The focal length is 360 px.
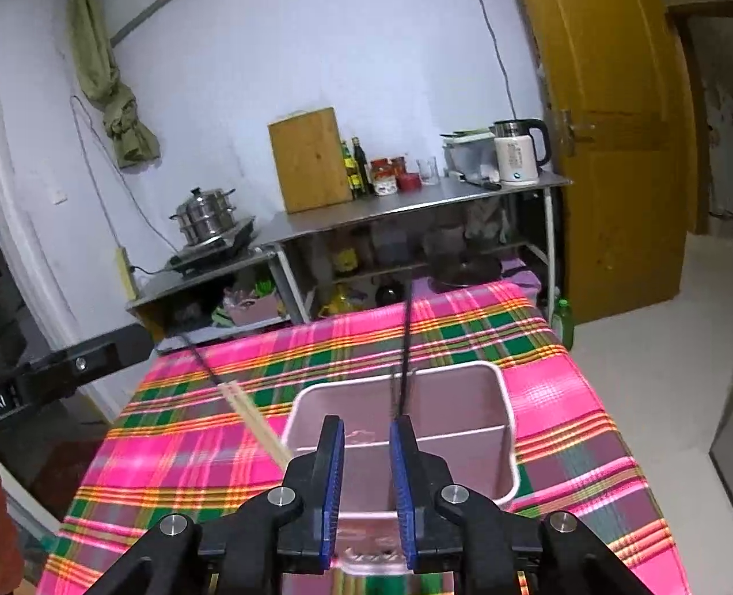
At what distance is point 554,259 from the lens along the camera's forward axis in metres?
1.291

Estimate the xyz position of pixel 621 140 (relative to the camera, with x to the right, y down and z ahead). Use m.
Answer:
(1.065, -0.707, 1.102)

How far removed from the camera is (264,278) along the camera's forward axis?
4.437ft

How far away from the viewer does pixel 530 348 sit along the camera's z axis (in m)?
0.437

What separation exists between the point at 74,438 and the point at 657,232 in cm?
349.0

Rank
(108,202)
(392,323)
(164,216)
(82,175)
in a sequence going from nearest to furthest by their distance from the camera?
1. (392,323)
2. (82,175)
3. (108,202)
4. (164,216)

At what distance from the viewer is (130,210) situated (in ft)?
4.548

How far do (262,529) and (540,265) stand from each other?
1.537 m

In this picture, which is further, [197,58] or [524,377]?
[197,58]

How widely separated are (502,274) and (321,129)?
98.0 cm

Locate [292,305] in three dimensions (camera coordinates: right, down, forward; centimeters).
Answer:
(-28.5, 2.8, 135.7)

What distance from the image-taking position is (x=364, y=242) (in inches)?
62.70

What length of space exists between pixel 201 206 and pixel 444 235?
41.26 inches

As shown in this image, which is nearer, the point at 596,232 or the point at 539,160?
the point at 539,160

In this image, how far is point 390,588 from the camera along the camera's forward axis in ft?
0.710

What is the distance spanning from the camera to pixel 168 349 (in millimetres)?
1428

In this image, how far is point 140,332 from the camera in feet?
0.474
